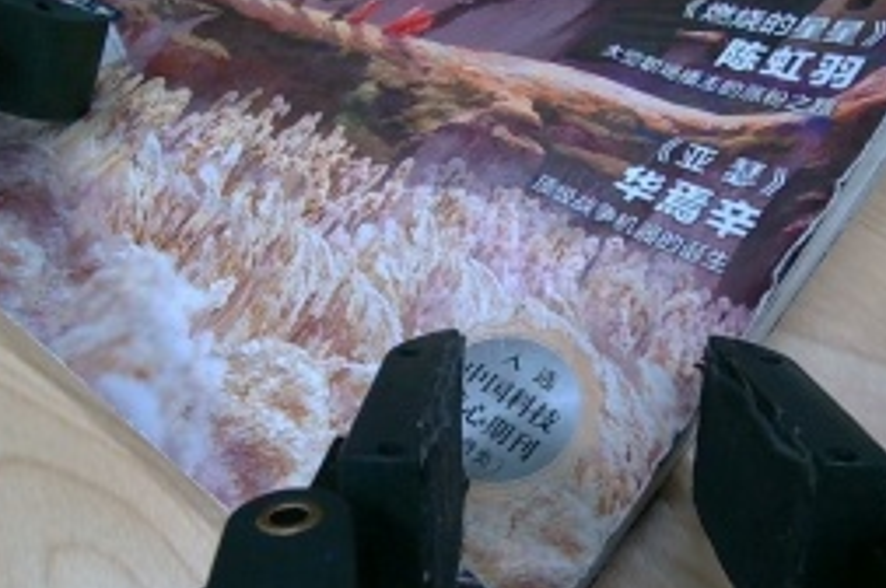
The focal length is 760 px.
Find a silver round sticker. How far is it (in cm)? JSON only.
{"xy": [523, 397], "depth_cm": 10.2}
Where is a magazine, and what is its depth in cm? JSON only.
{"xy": [541, 152], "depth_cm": 12.8}
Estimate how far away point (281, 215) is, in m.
0.13
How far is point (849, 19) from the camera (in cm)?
13.9
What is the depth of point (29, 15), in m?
0.14
